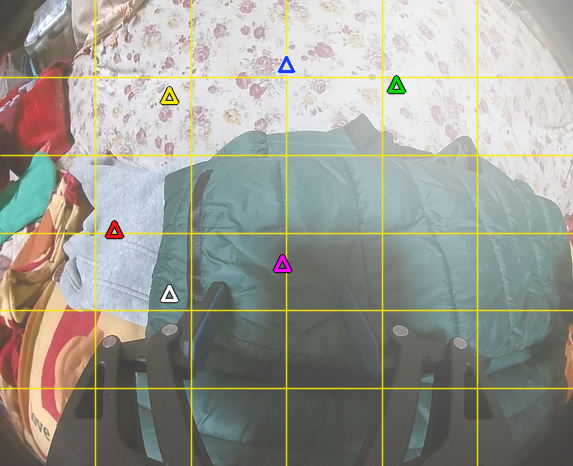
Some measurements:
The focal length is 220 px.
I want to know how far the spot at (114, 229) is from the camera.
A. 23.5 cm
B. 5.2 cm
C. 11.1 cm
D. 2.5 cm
A. 23.5 cm

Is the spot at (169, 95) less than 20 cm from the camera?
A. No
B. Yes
A. No

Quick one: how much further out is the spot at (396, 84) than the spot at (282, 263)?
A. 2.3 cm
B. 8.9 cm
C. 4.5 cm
B. 8.9 cm

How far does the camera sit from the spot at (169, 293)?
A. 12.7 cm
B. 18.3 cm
A. 12.7 cm

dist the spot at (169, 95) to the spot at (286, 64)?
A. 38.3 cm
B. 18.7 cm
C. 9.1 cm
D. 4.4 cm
B. 18.7 cm

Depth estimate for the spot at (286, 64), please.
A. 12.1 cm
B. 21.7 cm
B. 21.7 cm

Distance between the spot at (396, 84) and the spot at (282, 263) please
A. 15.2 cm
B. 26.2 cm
B. 26.2 cm

